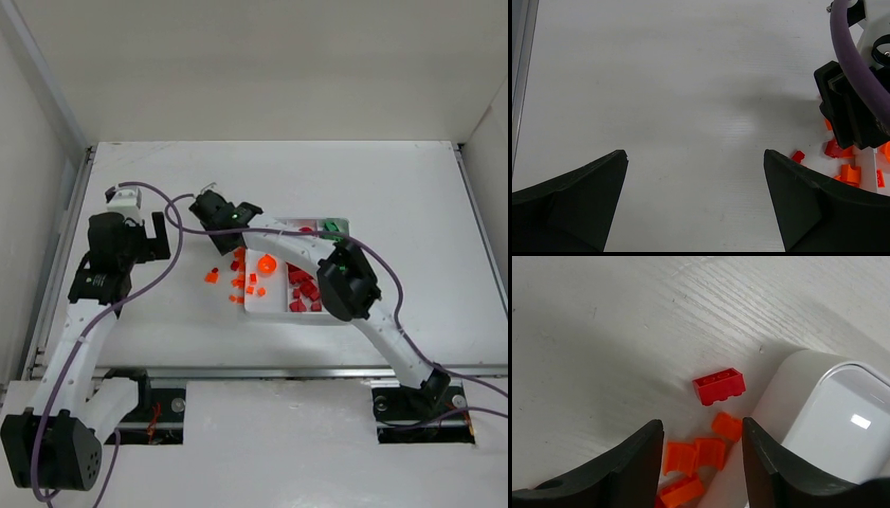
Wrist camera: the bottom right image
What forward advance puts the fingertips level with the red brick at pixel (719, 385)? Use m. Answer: 0.022 m or so.
